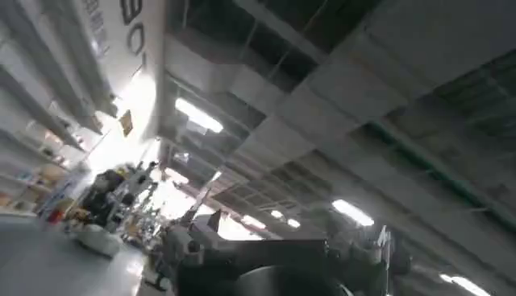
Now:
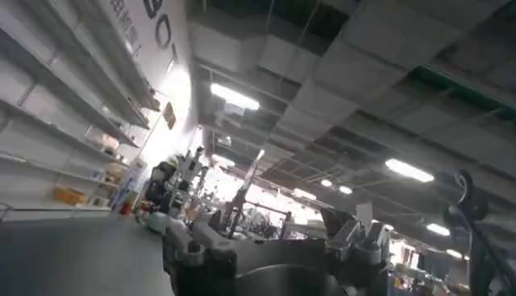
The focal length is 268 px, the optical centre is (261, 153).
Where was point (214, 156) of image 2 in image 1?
[167, 170]
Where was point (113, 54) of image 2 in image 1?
[76, 52]
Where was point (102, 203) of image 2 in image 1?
[27, 208]
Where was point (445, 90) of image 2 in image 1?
[390, 146]
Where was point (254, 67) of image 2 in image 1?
[223, 91]
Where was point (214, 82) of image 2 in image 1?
[181, 97]
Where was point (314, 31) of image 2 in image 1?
[285, 71]
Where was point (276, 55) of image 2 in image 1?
[245, 84]
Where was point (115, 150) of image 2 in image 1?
[56, 151]
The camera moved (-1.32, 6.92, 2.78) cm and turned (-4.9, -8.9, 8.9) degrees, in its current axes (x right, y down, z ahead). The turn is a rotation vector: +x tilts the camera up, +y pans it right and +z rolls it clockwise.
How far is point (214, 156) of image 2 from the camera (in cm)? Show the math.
Same point in image 1: (167, 170)
Lens distortion: small
With the camera's turn undone = (167, 170) rotated by (4.9, 8.9, -8.9) degrees = (214, 157)
Parallax in y = 157 - 156 = 1 px, too small to triangulate
Estimated depth: about 919.3 cm
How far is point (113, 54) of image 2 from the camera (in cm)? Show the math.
Same point in image 1: (76, 52)
Lens distortion: small
With the camera's turn undone = (76, 52) rotated by (4.9, 8.9, -8.9) degrees = (114, 61)
Parallax in y = 61 - 54 = 7 px, too small to triangulate
Estimated depth: about 273.8 cm
